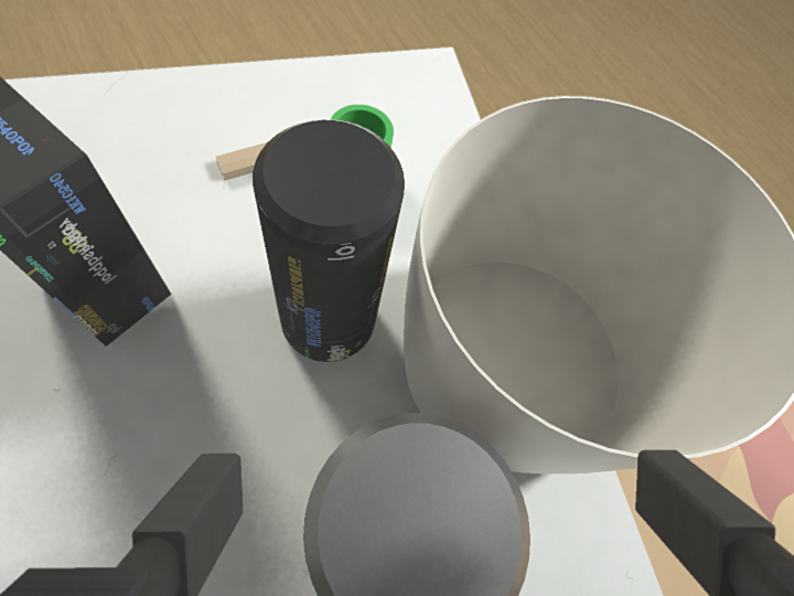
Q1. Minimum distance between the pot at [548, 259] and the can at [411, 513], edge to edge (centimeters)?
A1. 1.2 cm

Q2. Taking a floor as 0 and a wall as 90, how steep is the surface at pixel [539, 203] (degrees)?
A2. 84°

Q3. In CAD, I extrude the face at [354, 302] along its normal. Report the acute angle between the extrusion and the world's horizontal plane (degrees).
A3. 0°

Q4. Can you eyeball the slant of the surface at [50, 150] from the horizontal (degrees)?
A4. 0°

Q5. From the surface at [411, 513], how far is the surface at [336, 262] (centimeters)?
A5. 8.6 cm

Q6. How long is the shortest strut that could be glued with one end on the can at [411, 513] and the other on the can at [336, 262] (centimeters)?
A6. 5.7 cm

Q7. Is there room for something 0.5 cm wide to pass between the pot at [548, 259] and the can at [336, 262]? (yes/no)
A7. yes

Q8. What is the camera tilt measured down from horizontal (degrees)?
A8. 64°

